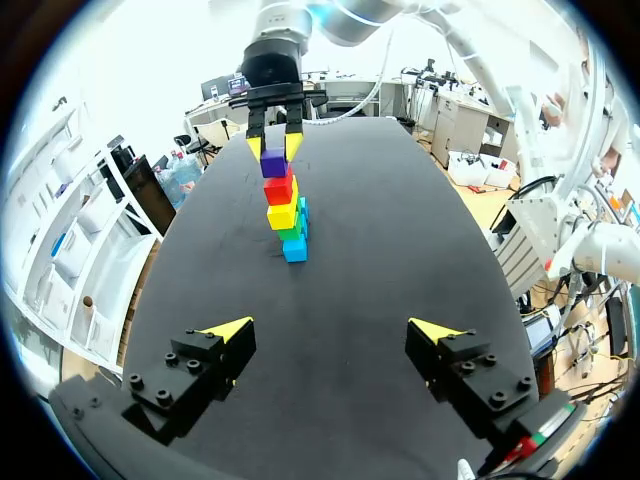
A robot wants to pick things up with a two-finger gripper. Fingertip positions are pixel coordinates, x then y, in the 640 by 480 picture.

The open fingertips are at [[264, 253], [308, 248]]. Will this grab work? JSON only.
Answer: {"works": false, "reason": "misses"}

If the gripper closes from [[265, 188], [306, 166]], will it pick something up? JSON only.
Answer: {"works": false, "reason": "slips"}

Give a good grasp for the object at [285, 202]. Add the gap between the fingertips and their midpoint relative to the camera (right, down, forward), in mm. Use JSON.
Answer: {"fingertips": [[254, 183], [297, 175]], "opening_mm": 57, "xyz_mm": [-70, -84, 256]}

